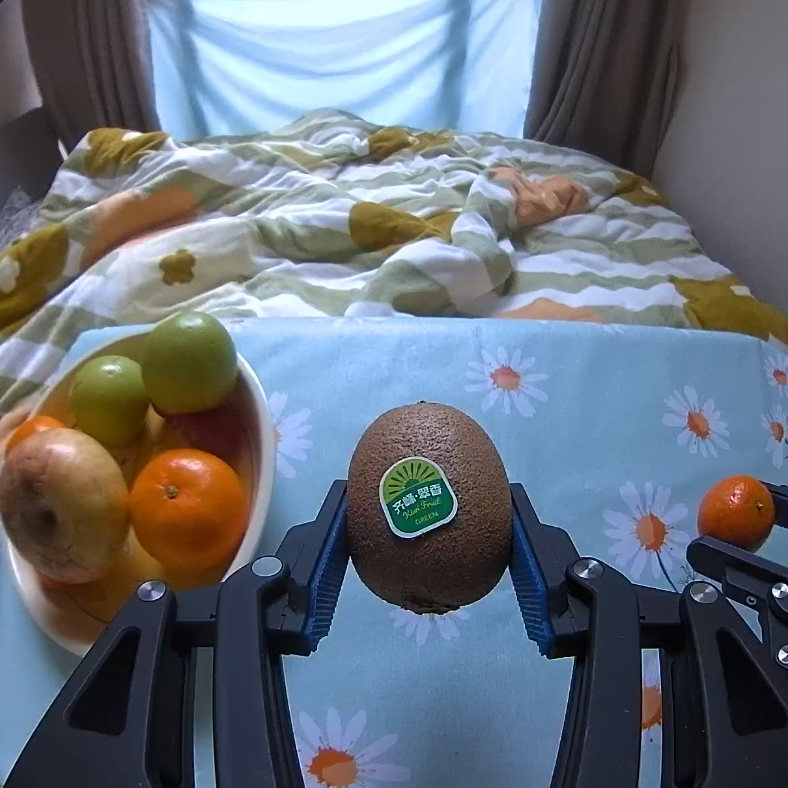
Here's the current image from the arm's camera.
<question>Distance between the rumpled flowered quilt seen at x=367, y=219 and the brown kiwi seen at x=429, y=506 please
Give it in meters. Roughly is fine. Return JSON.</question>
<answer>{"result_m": 0.59}</answer>
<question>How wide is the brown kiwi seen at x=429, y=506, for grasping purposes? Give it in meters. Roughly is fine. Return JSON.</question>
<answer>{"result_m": 0.04}</answer>
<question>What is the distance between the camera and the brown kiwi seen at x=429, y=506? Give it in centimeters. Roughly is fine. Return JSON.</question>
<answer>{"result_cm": 10}</answer>
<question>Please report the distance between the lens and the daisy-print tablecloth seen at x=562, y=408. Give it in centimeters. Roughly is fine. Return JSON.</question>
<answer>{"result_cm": 24}</answer>
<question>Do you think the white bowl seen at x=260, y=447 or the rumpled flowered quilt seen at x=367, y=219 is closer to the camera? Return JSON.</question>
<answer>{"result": "white bowl"}</answer>
